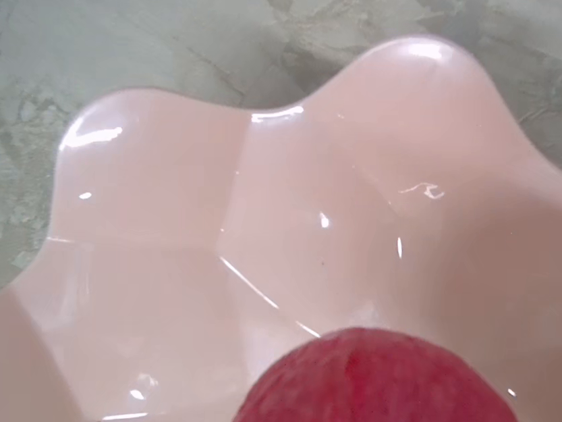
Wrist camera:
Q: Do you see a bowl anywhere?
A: Yes.
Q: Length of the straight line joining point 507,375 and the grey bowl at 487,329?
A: No grey bowl in view, so I can't say.
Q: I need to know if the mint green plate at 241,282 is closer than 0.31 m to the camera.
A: I don't see any mint green plate in this image.
